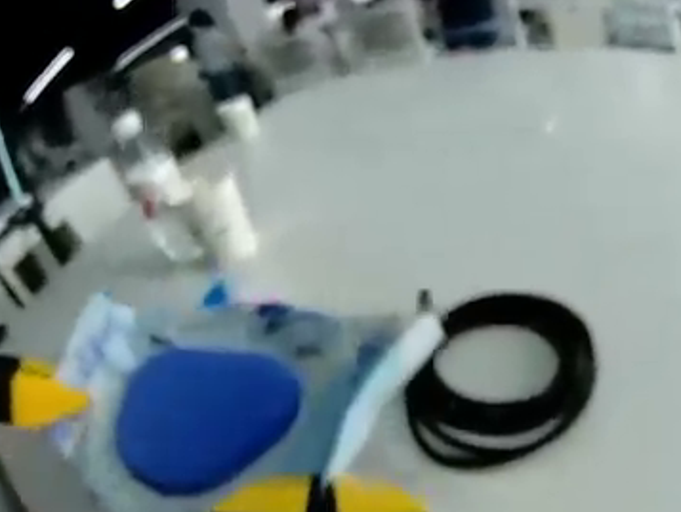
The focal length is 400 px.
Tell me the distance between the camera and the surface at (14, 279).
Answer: 56.0 inches
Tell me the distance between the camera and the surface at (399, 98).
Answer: 28.8 inches
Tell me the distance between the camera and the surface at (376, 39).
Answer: 95.9 inches
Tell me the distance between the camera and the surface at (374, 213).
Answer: 15.3 inches
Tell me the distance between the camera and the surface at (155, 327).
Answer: 8.6 inches
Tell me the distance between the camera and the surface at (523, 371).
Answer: 7.8 inches
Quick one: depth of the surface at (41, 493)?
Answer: 8.2 inches
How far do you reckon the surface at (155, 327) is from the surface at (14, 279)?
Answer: 72.2 inches
